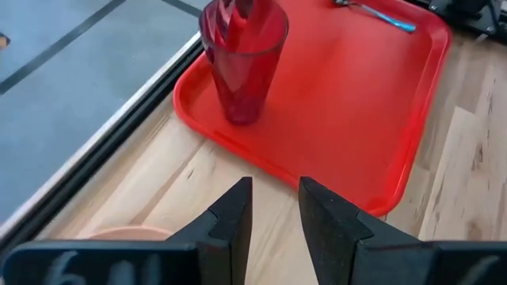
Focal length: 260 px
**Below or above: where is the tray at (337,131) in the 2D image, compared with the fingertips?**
Above.

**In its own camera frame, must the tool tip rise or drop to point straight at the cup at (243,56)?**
Up.

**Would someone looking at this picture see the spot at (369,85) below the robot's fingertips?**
No.

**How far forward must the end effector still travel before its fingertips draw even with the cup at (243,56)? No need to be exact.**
162 mm.

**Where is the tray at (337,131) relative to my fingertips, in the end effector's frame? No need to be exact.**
Right: 114 mm / down: 58 mm / forward: 279 mm.

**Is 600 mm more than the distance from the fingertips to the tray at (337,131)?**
Yes.

